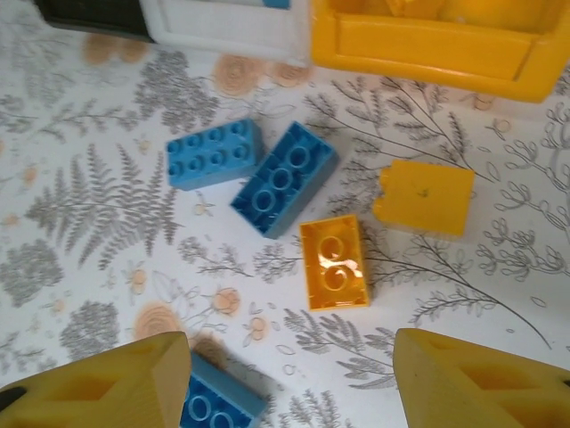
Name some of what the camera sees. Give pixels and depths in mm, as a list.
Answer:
- white container (227, 27): 211 mm
- upside-down orange lego (334, 260): 188 mm

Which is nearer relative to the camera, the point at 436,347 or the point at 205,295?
the point at 436,347

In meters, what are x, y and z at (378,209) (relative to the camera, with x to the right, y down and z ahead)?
(0.046, -0.002, 0.176)

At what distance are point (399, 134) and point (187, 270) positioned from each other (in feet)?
0.535

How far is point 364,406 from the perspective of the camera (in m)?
0.188

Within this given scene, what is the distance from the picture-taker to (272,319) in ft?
0.698

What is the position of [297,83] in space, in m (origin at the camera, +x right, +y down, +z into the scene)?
(0.006, -0.087, 0.233)

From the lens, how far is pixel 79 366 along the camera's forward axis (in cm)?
7.1

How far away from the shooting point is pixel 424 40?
16.8 centimetres

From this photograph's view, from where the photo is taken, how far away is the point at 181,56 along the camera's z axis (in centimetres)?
27.0

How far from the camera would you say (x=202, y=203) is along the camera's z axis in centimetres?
24.2

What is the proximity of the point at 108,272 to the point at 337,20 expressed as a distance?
231 millimetres

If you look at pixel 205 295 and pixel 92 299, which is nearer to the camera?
pixel 205 295

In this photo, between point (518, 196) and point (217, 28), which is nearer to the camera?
point (518, 196)

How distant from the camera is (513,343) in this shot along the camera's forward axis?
17.0 centimetres

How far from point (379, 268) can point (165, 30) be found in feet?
0.680

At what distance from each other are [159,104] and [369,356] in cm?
23.2

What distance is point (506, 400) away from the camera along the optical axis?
0.058m
